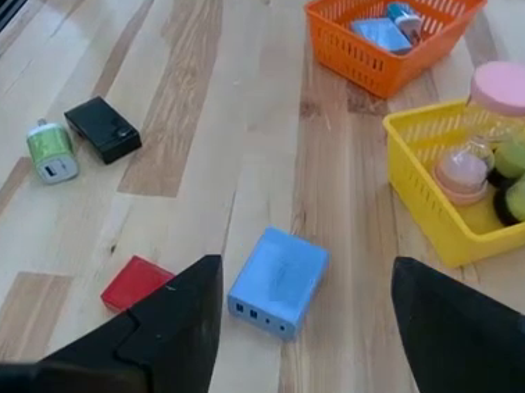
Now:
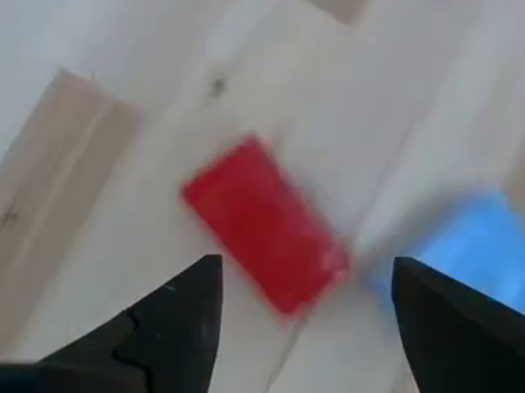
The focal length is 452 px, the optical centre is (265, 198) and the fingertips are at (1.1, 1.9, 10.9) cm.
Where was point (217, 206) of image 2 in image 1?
[122, 294]
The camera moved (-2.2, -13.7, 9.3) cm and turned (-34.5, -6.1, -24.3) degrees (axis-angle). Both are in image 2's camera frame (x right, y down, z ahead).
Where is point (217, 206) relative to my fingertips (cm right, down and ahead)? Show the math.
In image 1: (122, 294)
Lens distortion: small
Without the rotation = (122, 294) rotated by (34.5, 6.1, 24.3) degrees = (195, -44)
Disparity in y = -44 - 206 = -250 px
Pixels from centre = -44 - 198 = -242 px
Depth = (focal length * move down - pixels from centre * move ahead) / disparity = (452 * (-13.7) - (-242) * 9.3) / (-250) = (-6192.4 - (-2250.6)) / (-250) = -3941.8 / (-250) = 15.8 cm
Right of the camera = (x - centre x) * depth / focal length = (217 - 265) * 15.8 / 452 = -1.7 cm
Down from the camera = (y - centre y) * depth / focal length = (206 - 198) * 15.8 / 452 = 0.3 cm
Offset = (right, down, depth) - fingertips = (-1.7, 0.3, 15.8) - (1.1, 1.9, 10.9) = (-2.8, -1.6, 4.9) cm
Between the fingers? no
